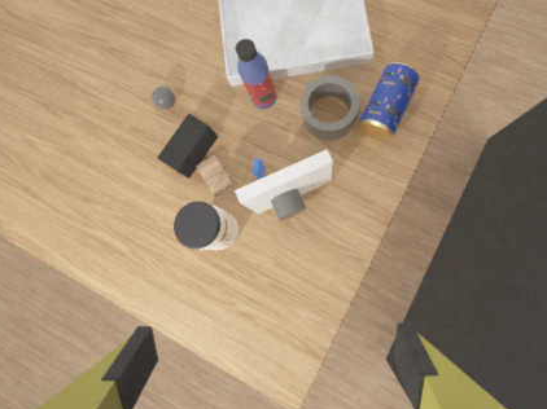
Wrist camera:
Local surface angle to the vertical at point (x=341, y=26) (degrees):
90
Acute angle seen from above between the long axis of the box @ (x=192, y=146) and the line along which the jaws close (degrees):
56
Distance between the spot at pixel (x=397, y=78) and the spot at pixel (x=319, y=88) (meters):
0.13
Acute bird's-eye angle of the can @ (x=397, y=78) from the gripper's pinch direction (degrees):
64
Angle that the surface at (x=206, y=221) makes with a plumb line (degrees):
90
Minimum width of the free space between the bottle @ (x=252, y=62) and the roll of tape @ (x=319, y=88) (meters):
0.06
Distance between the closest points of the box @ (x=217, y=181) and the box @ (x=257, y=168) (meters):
0.05
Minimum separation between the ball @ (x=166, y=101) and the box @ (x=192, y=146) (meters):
0.06
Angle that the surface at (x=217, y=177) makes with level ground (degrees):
1
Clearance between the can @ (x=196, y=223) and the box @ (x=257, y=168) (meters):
0.08
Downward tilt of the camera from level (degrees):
77
